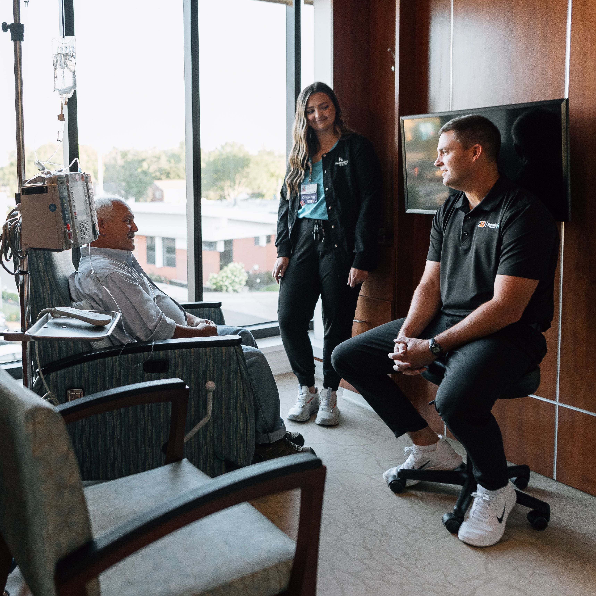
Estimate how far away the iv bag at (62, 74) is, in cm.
195.8
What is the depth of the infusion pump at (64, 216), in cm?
171.0
